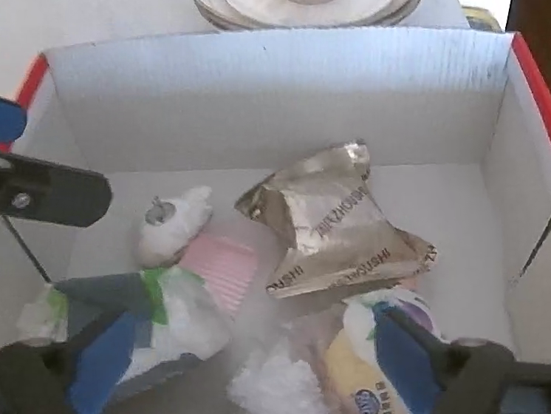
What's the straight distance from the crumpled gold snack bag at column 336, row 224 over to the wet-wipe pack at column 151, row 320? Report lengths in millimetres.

That's roughly 109 millimetres.

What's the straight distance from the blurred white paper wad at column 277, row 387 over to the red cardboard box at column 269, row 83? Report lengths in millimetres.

That's roughly 169 millimetres.

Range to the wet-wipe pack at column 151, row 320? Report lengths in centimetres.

Depth: 23.2 centimetres.

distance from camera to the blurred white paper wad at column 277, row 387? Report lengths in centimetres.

Approximately 27.1 centimetres.

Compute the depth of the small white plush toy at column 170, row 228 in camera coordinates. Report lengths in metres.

0.308 metres, roughly.

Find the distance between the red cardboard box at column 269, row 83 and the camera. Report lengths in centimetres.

It's 31.6 centimetres away.

